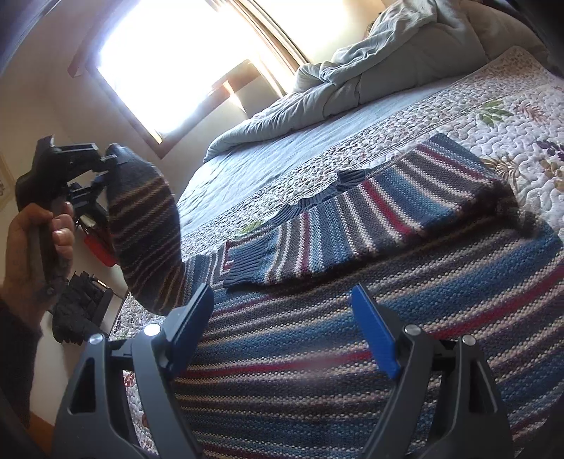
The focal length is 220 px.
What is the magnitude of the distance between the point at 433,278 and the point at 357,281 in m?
0.07

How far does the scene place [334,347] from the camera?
0.516 ft

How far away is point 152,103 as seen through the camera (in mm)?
1510

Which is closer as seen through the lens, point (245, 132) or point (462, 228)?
point (462, 228)

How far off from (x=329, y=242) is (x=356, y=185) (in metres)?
0.11

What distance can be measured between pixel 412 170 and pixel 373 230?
0.352 ft

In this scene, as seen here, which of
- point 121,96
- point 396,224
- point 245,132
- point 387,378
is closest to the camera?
point 387,378

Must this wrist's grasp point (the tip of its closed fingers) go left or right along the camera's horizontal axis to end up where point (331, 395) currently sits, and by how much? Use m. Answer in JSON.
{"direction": "right", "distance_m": 0.035}

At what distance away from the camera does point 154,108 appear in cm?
154.5

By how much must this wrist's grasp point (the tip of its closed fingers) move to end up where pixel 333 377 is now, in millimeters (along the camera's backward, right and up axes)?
(-6, 37, -74)

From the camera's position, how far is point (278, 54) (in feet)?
3.77

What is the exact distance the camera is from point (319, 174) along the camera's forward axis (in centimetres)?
42.0

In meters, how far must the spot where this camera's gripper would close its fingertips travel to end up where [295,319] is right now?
0.09

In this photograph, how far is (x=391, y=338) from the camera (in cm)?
6.3

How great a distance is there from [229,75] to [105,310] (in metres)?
2.09

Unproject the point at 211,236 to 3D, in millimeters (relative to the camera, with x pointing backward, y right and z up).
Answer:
(-550, -189, -12)

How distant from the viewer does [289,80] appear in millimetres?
1292

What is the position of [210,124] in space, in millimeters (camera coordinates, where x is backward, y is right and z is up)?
(-1655, -635, 942)

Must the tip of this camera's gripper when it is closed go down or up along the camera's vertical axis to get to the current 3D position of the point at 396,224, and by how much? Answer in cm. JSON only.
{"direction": "up", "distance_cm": 4.4}

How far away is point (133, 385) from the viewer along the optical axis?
0.879ft

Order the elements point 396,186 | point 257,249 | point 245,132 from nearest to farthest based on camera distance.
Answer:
1. point 396,186
2. point 257,249
3. point 245,132

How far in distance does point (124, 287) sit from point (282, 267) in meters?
2.27

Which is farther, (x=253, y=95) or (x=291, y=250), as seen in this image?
(x=253, y=95)

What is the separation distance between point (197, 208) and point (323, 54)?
4.589 feet

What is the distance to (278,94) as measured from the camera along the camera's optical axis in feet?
4.52

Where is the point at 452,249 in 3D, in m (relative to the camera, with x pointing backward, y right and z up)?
(-0.145, 0.147, -0.015)
